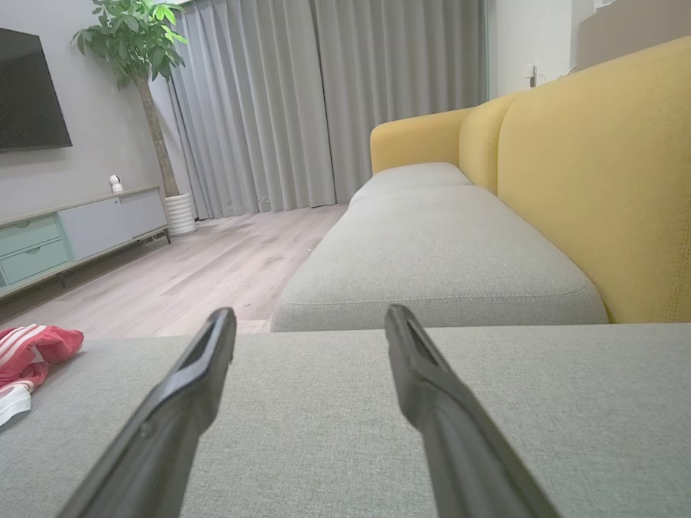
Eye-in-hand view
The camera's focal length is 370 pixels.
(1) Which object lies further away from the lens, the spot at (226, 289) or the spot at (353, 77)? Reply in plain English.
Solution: Checking the spot at (226, 289) against the spot at (353, 77), the farther from the camera turns out to be the spot at (353, 77).
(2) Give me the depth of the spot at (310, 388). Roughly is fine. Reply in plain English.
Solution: In camera coordinates, the spot at (310, 388) has a depth of 0.3 meters.
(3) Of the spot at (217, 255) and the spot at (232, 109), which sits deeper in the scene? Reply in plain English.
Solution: Comparing the spot at (217, 255) with the spot at (232, 109), the object at greater depth is the spot at (232, 109).
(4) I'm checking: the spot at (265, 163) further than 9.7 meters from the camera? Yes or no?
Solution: no
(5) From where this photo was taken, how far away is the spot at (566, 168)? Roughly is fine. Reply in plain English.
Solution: From where the picture was taken, the spot at (566, 168) is about 0.8 meters away.
